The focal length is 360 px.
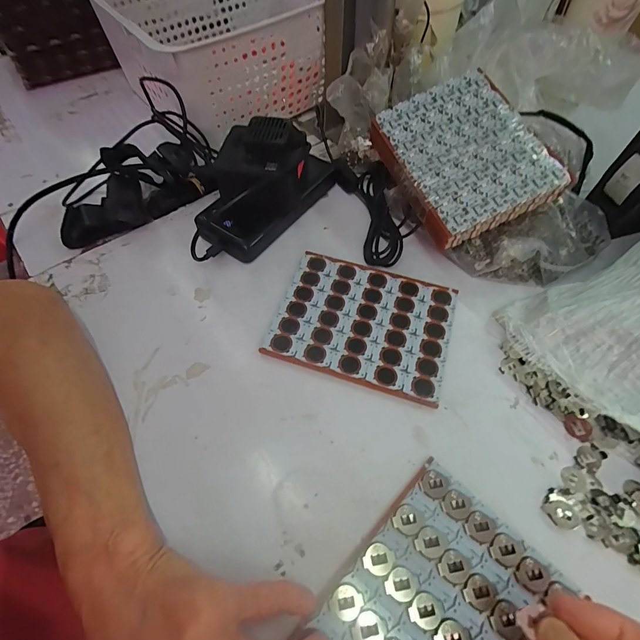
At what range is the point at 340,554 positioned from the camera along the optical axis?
0.749 ft

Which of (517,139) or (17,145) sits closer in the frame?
(517,139)

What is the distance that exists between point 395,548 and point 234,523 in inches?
4.13

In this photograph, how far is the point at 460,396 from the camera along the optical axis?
0.28 meters

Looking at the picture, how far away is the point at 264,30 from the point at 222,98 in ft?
0.27

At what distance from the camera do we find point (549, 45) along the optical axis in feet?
1.17

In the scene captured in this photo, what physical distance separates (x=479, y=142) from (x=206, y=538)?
1.234ft

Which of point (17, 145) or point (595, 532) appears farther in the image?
point (17, 145)

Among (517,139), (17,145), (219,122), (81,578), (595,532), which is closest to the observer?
(81,578)

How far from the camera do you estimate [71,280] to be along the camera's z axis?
0.34 metres

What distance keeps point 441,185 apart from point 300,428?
0.23m

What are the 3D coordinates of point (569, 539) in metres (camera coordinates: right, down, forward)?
(0.160, 0.141, 0.231)

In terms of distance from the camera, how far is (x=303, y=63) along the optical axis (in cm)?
43.4

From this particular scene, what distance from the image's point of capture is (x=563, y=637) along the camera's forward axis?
0.532ft

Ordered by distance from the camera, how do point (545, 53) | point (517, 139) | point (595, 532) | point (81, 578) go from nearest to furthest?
1. point (81, 578)
2. point (595, 532)
3. point (517, 139)
4. point (545, 53)

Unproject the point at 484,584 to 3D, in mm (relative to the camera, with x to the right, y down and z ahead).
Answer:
(99, 158, 215)

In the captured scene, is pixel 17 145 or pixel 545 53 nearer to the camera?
pixel 545 53

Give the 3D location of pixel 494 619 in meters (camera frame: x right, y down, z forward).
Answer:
(0.100, 0.172, 0.206)

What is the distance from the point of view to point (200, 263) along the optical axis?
1.123 feet

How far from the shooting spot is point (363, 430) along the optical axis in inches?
10.50

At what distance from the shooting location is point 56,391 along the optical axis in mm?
238

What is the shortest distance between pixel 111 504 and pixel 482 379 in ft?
0.90

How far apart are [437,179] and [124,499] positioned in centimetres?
33.7
